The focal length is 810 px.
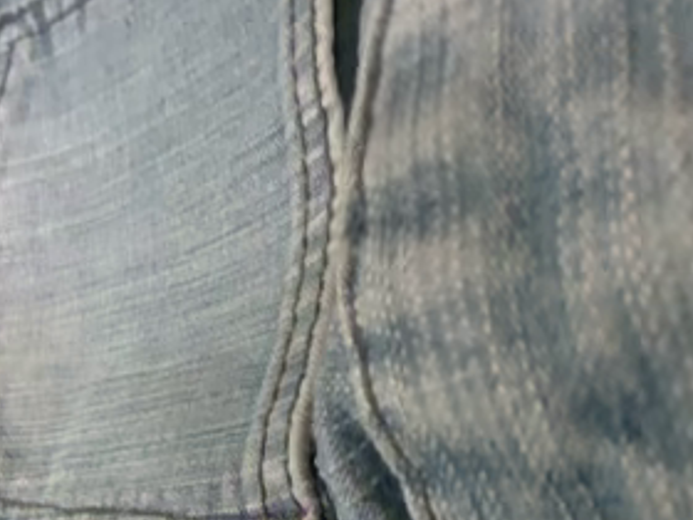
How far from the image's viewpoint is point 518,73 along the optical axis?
0.273ft

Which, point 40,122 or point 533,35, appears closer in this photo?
point 533,35

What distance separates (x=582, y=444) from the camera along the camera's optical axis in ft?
0.239

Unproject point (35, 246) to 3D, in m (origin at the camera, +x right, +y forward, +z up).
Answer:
(-0.065, 0.183, 0.002)

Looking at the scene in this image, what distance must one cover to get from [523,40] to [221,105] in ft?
0.255

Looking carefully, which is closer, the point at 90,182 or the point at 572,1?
the point at 572,1

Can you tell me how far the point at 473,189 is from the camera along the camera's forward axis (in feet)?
0.273

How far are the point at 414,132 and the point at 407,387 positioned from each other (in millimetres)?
28

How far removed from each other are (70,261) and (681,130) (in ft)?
0.446

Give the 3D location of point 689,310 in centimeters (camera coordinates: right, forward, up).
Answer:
(3.1, 6.8, -0.4)

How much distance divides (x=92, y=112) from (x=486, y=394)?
0.126m

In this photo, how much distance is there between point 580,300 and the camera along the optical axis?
73 mm

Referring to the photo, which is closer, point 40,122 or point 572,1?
point 572,1

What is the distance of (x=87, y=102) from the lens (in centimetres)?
17.9

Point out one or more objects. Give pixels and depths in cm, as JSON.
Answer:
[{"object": "pocket", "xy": [129, 293], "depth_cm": 16.1}]

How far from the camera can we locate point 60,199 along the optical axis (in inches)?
7.10

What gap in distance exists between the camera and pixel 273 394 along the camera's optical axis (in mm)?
124

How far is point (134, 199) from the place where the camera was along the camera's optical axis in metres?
0.165
